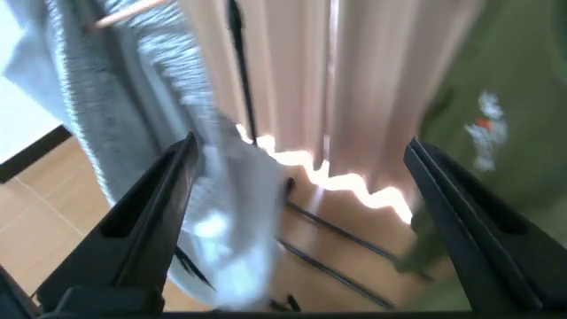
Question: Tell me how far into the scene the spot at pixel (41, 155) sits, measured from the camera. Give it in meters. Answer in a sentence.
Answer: It's 1.58 m away.

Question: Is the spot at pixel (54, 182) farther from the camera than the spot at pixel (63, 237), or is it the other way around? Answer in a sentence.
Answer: That would be the spot at pixel (54, 182).

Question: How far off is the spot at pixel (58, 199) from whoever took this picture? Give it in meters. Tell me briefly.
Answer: Looks like 1.38 m.

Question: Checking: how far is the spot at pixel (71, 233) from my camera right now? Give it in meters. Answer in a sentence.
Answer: I'd say 1.26 m.

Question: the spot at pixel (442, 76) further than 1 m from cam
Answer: no

